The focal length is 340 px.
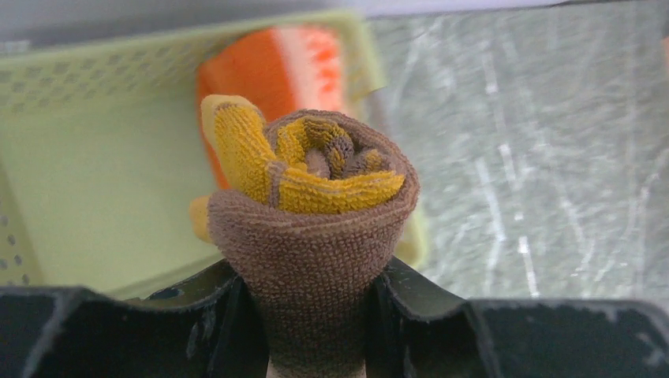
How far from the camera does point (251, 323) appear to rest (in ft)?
0.293

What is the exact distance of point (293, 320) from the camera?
0.091 m

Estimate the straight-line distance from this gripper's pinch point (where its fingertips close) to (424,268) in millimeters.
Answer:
243

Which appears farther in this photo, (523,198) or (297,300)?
(523,198)

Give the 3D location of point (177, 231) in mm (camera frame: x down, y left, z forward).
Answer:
(34, 131, 284)

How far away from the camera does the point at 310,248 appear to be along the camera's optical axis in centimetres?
7.9

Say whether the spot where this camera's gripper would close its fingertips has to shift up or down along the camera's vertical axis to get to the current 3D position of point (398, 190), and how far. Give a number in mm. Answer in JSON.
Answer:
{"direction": "up", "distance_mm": 18}

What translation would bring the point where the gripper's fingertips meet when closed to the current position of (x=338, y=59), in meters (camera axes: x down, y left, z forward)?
(-0.116, -0.009, 0.103)

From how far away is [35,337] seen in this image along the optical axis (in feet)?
0.103

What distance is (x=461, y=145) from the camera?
1.244 feet

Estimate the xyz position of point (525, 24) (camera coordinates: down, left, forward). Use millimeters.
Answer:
(-204, -234, 412)

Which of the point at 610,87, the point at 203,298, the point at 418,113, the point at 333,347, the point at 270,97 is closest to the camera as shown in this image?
the point at 203,298

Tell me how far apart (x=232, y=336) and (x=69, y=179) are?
0.263m

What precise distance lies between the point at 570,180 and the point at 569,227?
0.198 ft

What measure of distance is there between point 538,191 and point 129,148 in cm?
44.0

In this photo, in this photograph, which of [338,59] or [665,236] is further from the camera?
[665,236]

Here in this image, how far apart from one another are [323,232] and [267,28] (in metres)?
0.193

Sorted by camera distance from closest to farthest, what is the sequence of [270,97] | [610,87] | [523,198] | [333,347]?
1. [333,347]
2. [270,97]
3. [523,198]
4. [610,87]

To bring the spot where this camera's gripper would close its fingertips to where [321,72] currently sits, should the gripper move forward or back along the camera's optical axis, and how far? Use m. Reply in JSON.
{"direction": "forward", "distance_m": 0.088}

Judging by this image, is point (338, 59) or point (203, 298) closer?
point (203, 298)

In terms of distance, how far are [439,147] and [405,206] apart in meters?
0.303

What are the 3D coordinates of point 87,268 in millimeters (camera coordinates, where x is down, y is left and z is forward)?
(61, 193, 263)

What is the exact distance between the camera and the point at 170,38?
21.2 centimetres

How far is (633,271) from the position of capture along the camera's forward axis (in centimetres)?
46.5

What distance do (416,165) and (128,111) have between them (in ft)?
0.887

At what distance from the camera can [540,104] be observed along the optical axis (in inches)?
16.43

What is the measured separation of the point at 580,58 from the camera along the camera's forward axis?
0.441m
